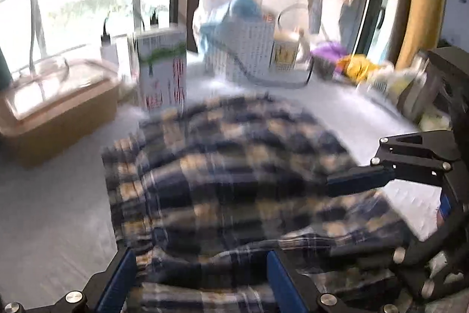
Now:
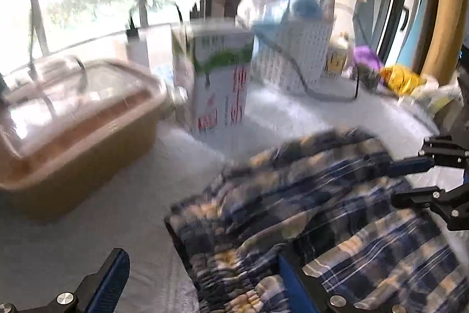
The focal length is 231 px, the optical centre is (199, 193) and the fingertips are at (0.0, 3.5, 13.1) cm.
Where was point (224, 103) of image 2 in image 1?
[167, 87]
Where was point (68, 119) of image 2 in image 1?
[52, 97]
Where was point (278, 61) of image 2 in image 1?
[223, 55]
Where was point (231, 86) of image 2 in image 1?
[172, 74]
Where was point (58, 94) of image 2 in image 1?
[47, 82]
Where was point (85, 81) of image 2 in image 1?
[67, 74]
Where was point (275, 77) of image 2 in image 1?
[222, 68]
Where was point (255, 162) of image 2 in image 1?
[165, 117]
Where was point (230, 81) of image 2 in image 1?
[170, 70]
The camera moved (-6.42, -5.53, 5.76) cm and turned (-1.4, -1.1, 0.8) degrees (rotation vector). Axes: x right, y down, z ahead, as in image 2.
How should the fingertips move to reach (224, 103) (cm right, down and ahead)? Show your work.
Same point in image 1: (167, 87)
Lens distortion: too large to triangulate
Depth ~ 21.7 cm
Right of the camera ~ 2.5 cm
Down from the camera ~ -8.9 cm
From the fingertips = (right, down, depth) - fingertips = (2.5, -8.9, 21.7) - (0.0, 3.5, 13.1) = (2.5, -12.4, 8.6) cm
Between the fingers? no
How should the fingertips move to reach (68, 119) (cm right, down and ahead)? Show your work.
Same point in image 1: (52, 97)
Lens distortion: too large to triangulate
Depth ~ 14.5 cm
Right of the camera ~ -9.8 cm
Down from the camera ~ -5.5 cm
From the fingertips = (right, down, depth) - fingertips = (-9.8, -5.5, 14.5) - (0.0, 3.5, 13.1) = (-9.8, -9.0, 1.4) cm
Between the fingers? no
